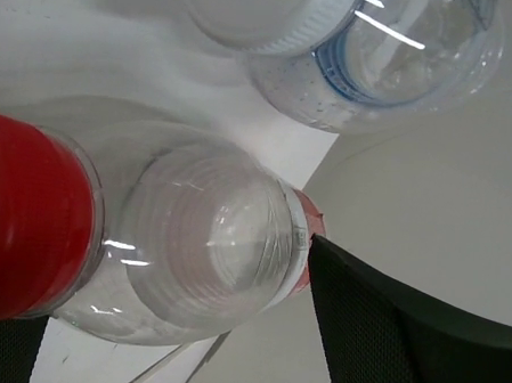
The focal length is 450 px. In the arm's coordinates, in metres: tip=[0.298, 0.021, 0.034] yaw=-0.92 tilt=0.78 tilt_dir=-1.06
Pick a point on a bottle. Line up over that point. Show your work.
Bottle: at (139, 230)
Going straight down, the gripper lands at: (180, 244)
Error right in the picture ≈ -0.019 m
Error up in the picture ≈ 0.043 m
Picture right, in the arm's axes = (cos(yaw), sin(yaw)) = (cos(-0.92), sin(-0.92)) = (0.606, -0.796)
Picture up, in the arm's axes = (-sin(yaw), cos(yaw)) = (0.796, 0.606)
Move = error right × picture right + error up × picture up = -0.019 × (0.606, -0.796) + 0.043 × (0.796, 0.606) = (0.023, 0.041) m
Goal = tip + move = (0.298, 0.021) + (0.023, 0.041) = (0.321, 0.062) m
Length of the move = √(0.023² + 0.041²) = 0.047 m
Lined up before moving (within 0.02 m)? 0.047 ≥ 0.02, so no
